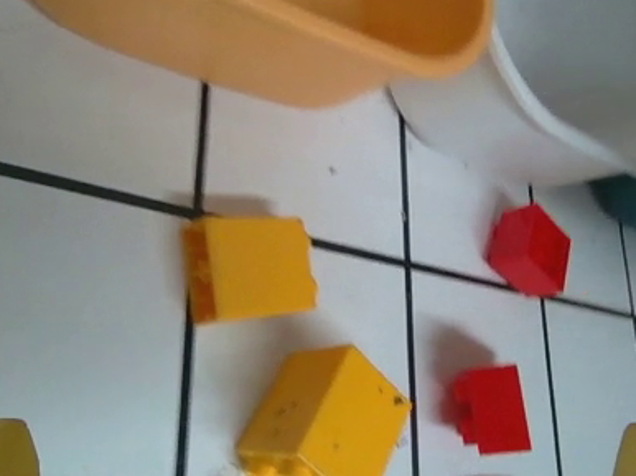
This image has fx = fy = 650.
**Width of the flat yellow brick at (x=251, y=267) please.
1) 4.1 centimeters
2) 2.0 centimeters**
1)

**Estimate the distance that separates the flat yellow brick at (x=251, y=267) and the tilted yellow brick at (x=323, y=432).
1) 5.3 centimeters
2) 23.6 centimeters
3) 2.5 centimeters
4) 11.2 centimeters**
1)

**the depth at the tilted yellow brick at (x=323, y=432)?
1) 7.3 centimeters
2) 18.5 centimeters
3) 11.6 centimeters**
2)

